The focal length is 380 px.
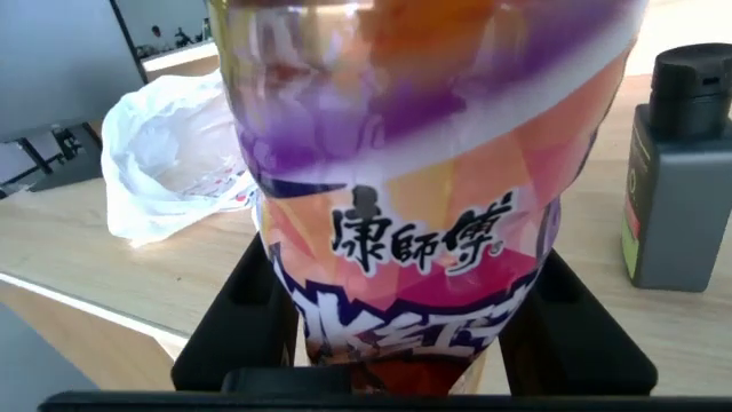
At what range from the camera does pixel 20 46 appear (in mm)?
814

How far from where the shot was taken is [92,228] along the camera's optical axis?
596 mm

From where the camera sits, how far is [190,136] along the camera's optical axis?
2.129ft

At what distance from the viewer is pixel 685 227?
197mm

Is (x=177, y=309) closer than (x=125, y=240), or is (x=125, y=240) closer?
(x=177, y=309)

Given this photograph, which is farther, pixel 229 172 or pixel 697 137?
pixel 229 172

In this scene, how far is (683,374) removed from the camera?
19.7 cm

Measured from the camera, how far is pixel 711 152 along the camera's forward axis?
17.7cm

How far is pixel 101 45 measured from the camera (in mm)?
755

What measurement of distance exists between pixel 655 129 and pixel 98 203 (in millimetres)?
811

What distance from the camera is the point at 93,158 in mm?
938

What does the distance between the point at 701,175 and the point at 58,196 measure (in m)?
1.033

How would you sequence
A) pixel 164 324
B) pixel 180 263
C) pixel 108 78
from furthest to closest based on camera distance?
pixel 108 78
pixel 180 263
pixel 164 324

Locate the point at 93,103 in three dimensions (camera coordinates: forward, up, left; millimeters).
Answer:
(814, 224, 591)

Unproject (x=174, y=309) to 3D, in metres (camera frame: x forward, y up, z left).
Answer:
(0.368, -0.101, 0.187)

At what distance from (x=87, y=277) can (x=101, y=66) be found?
52.9 cm

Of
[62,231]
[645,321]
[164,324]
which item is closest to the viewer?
[645,321]

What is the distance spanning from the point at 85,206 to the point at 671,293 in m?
0.854

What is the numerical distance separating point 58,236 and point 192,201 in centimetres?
27.6

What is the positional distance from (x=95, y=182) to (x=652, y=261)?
3.149ft

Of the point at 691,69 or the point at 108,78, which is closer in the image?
the point at 691,69

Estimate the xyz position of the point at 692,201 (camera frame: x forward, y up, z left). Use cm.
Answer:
(18.8, 0.2, -16.4)

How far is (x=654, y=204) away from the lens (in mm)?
197
